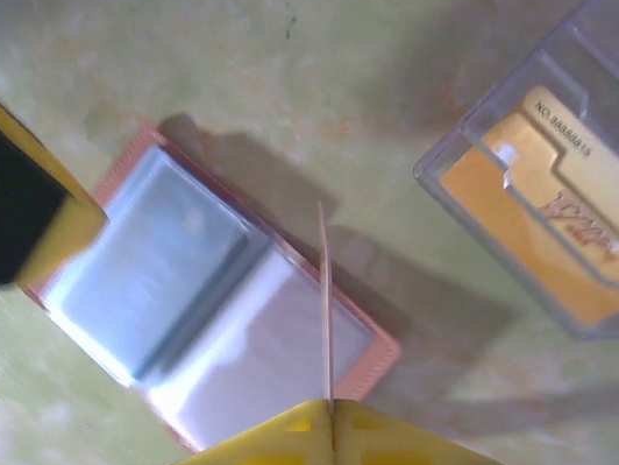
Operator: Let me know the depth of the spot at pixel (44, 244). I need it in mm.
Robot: 145 mm from the camera.
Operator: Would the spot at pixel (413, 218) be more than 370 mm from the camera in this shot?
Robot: no
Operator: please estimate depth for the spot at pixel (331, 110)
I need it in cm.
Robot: About 20.9 cm.
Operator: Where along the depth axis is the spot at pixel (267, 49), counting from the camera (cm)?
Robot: The camera is 21.4 cm from the spot at pixel (267, 49).
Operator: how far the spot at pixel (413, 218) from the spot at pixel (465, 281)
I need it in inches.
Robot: ~1.4 in
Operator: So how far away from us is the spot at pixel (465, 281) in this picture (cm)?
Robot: Roughly 19.9 cm.
